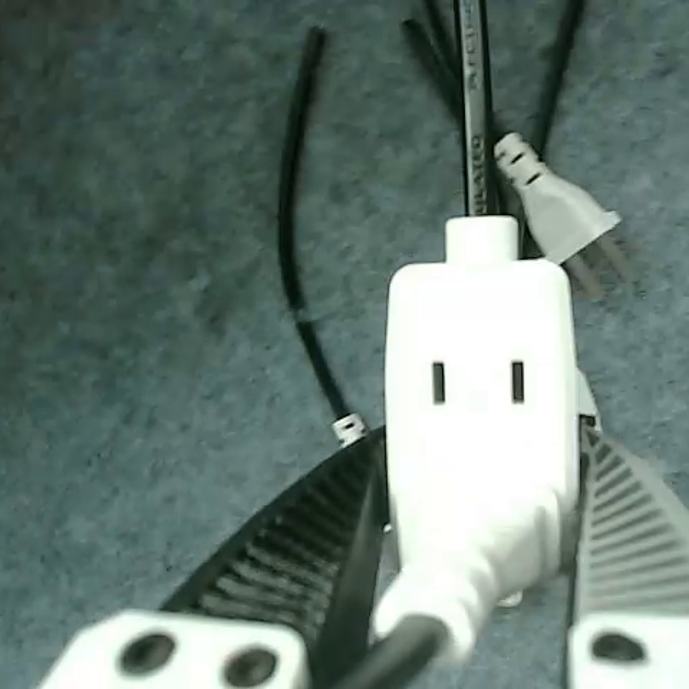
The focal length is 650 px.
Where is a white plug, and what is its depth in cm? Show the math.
Location: (481, 381)
Edge pixels: (388, 434), (577, 443)
Span in the image = √((577 - 388)² + (443 - 434)²) = 189 px
Actual span ≈ 3.1 cm
Depth = focal length · actual span / span in the image = 650 · 3.1 / 189 = 10.7 cm
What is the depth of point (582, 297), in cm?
19.8
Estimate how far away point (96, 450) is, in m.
0.239
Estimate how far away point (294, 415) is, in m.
0.222
